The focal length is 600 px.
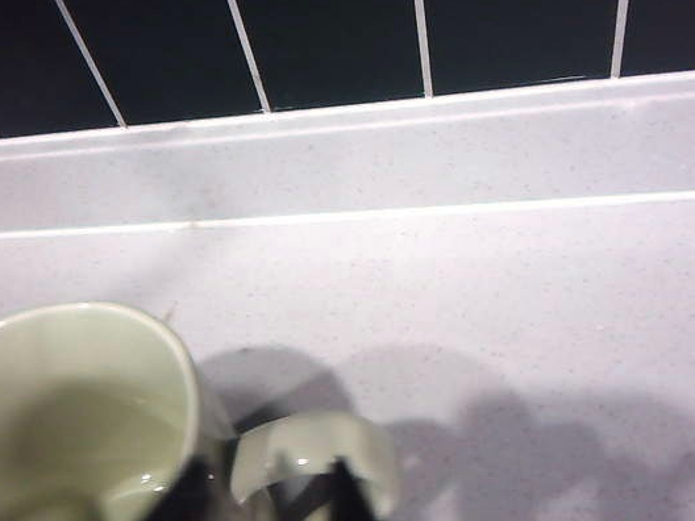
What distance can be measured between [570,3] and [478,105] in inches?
2.03

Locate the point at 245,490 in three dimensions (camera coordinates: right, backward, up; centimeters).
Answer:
(-2.2, -13.2, -5.0)

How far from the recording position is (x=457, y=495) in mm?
197

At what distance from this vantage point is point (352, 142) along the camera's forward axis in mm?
272

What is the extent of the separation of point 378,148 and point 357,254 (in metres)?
0.051

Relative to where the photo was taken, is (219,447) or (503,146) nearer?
(219,447)

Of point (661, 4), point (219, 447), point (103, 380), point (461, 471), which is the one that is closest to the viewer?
point (219, 447)

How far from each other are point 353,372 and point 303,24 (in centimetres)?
14.6

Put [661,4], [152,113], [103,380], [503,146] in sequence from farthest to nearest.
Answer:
[152,113] > [503,146] > [661,4] > [103,380]

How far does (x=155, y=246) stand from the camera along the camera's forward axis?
31.6 centimetres

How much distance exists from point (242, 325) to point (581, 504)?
5.87 inches

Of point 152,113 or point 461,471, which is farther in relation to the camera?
point 152,113

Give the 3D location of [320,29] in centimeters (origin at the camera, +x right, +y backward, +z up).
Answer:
(-1.1, -25.1, 9.8)

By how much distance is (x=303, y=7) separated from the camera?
0.803ft

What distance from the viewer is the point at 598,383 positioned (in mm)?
215

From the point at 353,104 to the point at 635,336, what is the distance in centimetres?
15.2

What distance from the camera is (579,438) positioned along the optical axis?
0.202 metres

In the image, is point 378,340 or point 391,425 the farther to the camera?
point 378,340

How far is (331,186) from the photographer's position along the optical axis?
0.291 meters

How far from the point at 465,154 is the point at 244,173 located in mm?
107

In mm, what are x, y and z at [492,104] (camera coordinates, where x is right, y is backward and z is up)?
(62, -257, 67)

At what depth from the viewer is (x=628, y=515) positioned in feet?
0.601

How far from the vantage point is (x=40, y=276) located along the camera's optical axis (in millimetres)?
316
